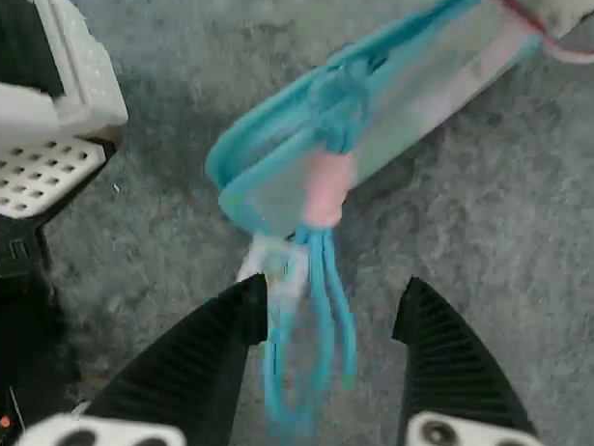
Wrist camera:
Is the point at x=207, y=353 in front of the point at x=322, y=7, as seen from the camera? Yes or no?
yes
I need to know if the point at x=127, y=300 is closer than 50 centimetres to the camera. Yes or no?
yes
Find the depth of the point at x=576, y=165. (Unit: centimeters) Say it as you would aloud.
thirty centimetres
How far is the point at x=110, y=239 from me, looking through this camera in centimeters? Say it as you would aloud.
twenty-six centimetres
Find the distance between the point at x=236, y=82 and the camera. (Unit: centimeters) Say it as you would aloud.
twenty-six centimetres
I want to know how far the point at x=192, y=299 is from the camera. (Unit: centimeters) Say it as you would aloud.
twenty-seven centimetres
